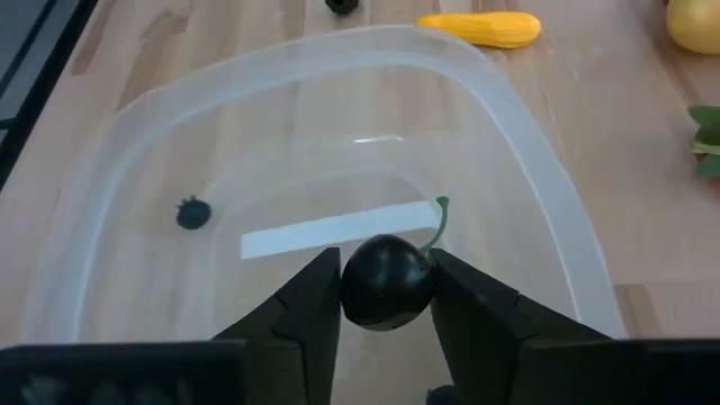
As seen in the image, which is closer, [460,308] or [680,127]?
[460,308]

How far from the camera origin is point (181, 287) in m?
0.170

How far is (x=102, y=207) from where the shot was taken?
0.200 m

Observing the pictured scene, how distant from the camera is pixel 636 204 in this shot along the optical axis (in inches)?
5.76

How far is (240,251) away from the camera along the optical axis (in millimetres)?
172

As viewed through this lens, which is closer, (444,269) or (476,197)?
(444,269)

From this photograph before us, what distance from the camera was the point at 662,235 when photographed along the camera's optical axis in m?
0.139

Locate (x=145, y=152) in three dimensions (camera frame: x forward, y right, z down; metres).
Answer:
(0.213, -0.124, -0.028)

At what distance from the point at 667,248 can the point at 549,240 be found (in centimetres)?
4.1

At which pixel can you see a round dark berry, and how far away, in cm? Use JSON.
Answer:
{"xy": [387, 281], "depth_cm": 9.5}

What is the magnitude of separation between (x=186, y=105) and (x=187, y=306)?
0.410ft

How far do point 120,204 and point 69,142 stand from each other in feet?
0.252

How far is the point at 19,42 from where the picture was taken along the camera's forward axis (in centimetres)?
29.6

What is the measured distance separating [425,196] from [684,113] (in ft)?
0.392

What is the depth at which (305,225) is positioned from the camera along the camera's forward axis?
0.171 metres

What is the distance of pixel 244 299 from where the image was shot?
16.1cm

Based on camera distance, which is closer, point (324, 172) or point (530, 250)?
point (530, 250)

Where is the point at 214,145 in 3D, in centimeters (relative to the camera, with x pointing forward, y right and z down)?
(20.4, -8.0, -3.1)
